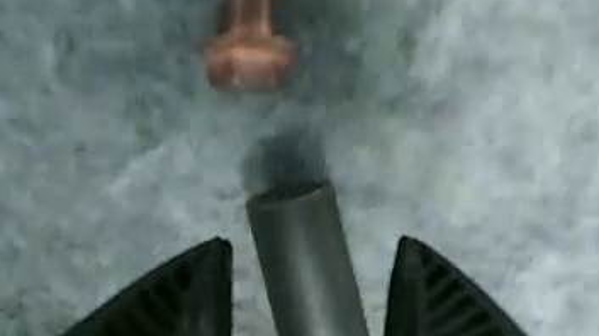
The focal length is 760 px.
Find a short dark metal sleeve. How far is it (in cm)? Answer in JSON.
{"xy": [306, 270], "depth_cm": 13.5}
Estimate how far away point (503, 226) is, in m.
0.159
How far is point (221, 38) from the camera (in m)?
0.144
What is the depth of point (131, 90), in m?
0.153
